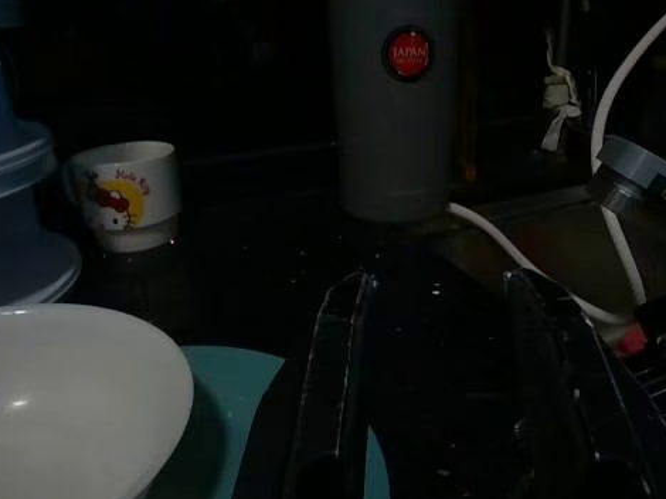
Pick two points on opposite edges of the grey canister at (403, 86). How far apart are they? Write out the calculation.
Actual size ≈ 11.2 cm
Endpoints: (335, 86), (455, 86)
Size in the image = 455 − 335 = 120 px
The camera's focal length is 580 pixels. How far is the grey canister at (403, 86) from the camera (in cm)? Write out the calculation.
Depth = focal length × actual size ÷ size in the image = 580 × 11.2 ÷ 120 = 54.1 cm
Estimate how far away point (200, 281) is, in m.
0.450
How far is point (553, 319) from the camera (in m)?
0.088
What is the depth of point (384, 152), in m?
0.539
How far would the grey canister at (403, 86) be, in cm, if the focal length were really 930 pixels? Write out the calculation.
Depth = focal length × actual size ÷ size in the image = 930 × 11.2 ÷ 120 = 86.8 cm
